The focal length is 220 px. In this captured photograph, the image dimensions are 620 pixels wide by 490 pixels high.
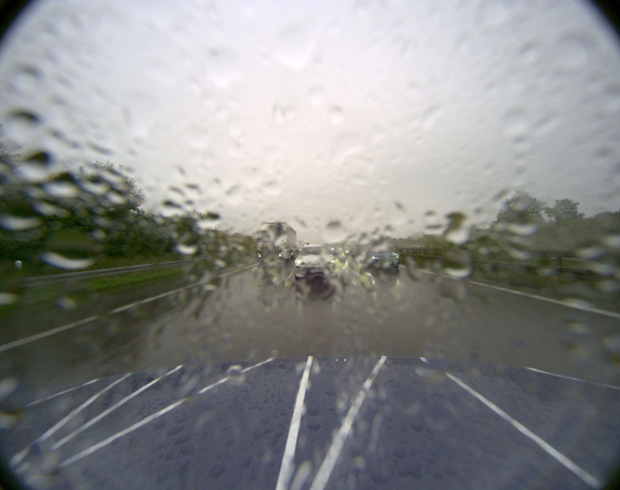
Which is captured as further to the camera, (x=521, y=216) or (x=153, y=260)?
(x=521, y=216)

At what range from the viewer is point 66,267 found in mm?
11140

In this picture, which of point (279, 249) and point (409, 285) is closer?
point (409, 285)

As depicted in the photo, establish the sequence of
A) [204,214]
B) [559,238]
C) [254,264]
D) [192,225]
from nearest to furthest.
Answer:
[254,264] → [192,225] → [204,214] → [559,238]

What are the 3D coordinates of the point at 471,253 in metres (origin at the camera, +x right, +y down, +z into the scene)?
(7.43, 0.27, 10.09)

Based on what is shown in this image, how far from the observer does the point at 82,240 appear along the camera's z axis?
12.7 metres

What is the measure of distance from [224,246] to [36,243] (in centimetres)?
2237

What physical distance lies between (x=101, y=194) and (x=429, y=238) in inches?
2877

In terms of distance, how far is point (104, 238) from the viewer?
13.6 m

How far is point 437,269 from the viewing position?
1198cm

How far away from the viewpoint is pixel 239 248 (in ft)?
128

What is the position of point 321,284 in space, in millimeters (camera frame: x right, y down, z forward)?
(398, 1509, 8777)

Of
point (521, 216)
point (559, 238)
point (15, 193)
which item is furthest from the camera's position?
point (521, 216)

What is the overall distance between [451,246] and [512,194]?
221 ft

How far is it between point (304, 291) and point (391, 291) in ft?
10.1

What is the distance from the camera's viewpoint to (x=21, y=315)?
654cm

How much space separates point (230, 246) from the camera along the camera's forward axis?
3513 cm

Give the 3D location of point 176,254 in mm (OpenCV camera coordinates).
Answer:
(-12714, 641, 20525)

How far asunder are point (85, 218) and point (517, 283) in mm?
19550

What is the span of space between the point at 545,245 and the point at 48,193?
1928 inches

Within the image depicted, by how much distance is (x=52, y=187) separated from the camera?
11.3 meters

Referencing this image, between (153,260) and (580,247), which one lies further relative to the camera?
(580,247)

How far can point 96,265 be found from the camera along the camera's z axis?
12717mm
